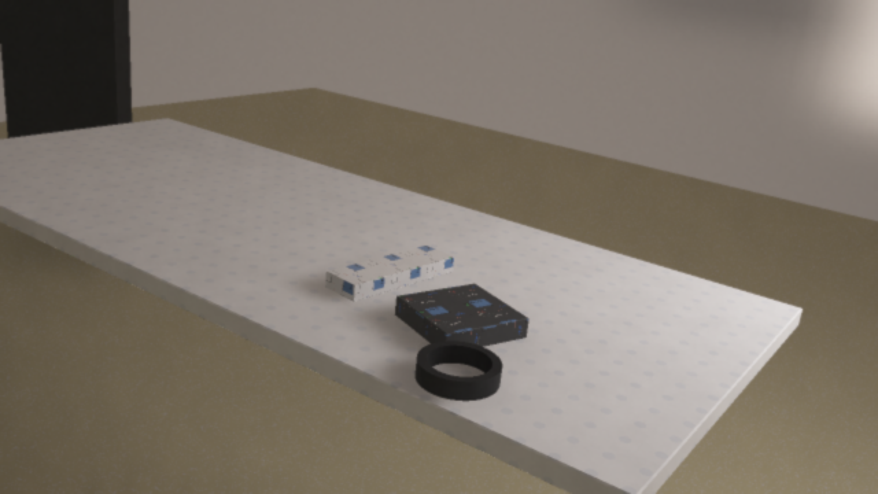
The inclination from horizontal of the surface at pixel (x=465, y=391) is 90°.
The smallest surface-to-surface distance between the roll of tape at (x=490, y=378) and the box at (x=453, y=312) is 0.4 inches.
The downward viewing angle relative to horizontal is 20°.
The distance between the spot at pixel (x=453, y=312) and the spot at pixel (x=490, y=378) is 6.4 inches.
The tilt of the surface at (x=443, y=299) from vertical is 90°.
